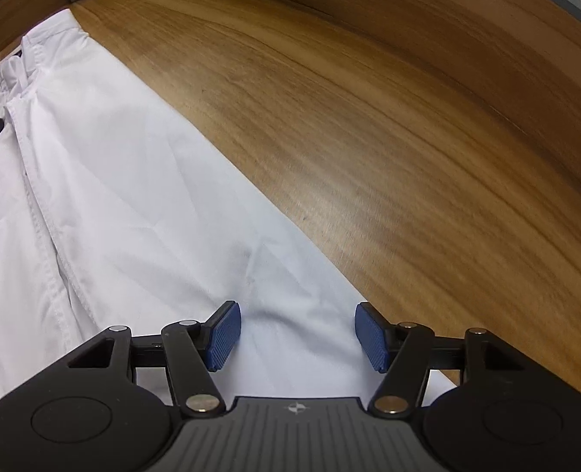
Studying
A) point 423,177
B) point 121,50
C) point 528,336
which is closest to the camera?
point 528,336

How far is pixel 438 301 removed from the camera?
16.4cm

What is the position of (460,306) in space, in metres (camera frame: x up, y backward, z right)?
(-0.039, -0.163, 0.095)

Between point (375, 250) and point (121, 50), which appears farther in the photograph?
point (121, 50)

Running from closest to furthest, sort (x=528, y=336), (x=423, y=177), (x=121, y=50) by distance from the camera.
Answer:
(x=528, y=336) → (x=423, y=177) → (x=121, y=50)

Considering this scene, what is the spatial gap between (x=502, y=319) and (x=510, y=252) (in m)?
0.04

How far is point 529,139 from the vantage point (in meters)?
0.22

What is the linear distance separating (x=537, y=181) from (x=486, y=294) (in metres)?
0.11

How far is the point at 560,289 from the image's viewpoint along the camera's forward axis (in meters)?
0.16

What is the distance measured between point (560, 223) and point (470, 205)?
0.279ft

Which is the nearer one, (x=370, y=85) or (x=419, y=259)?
(x=419, y=259)

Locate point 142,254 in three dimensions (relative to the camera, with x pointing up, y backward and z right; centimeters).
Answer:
(-1.1, -17.4, -8.5)

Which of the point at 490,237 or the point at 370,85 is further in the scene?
the point at 370,85

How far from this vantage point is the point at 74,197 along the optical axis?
19.1cm

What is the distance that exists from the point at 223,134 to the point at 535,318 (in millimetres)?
243

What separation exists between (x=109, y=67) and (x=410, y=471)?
361 mm

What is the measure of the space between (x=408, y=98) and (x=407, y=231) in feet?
0.41

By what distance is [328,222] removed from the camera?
0.19m

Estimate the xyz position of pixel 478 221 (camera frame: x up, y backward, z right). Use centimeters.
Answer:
(0.9, -18.3, 11.9)

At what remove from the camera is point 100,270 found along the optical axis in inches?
6.66

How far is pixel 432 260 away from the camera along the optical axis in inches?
6.88

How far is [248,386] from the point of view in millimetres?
132

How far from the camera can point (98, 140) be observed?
214 millimetres
